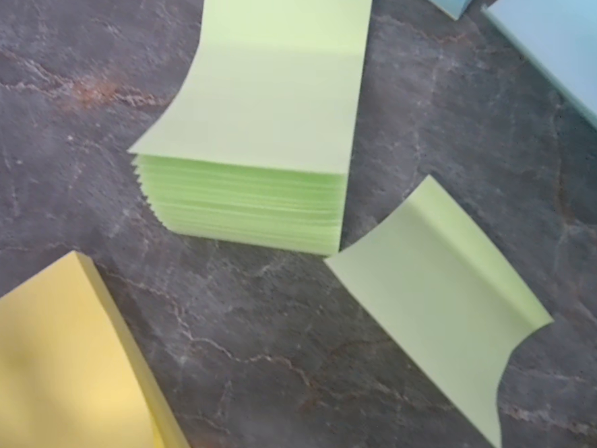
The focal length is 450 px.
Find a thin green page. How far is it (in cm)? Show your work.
Pixel: (428, 275)
Opposite edges: (411, 357), (511, 265)
Size in pixels = √((511 - 411)² + (357 - 265)²) = 136 px
Real size ≈ 3.8 cm
Depth = focal length × real size / size in pixels = 450 × 3.8 / 136 = 12.6 cm
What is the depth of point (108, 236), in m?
0.144
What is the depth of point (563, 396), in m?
0.129
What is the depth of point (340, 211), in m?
0.110
